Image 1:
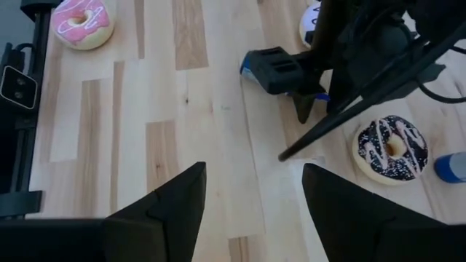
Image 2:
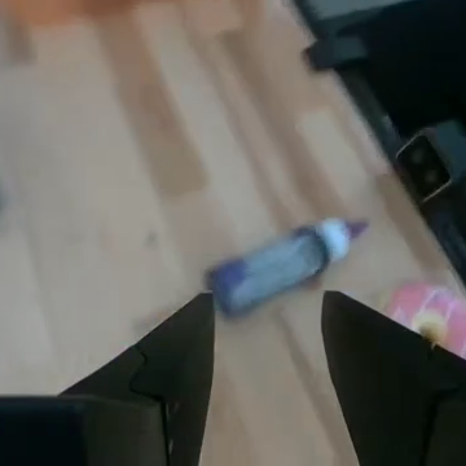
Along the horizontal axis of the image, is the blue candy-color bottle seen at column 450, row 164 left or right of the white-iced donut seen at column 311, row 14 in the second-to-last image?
right
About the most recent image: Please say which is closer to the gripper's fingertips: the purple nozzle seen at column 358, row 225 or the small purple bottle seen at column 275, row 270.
small purple bottle
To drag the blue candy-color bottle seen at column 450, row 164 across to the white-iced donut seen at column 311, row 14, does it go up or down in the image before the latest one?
up
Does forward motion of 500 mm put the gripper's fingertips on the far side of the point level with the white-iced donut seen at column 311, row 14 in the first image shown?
Yes.
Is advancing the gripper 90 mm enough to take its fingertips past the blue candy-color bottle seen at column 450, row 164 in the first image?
No.
